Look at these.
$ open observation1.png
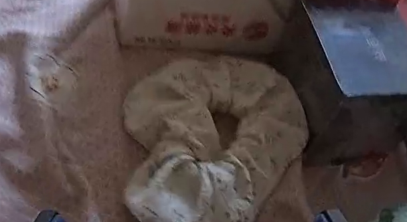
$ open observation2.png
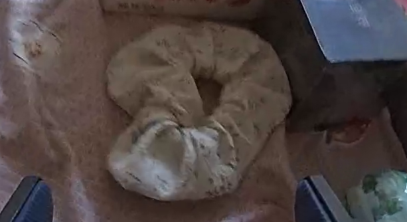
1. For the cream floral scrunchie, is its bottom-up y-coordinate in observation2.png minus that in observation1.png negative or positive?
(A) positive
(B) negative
A
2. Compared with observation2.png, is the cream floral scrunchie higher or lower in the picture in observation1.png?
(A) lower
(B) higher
A
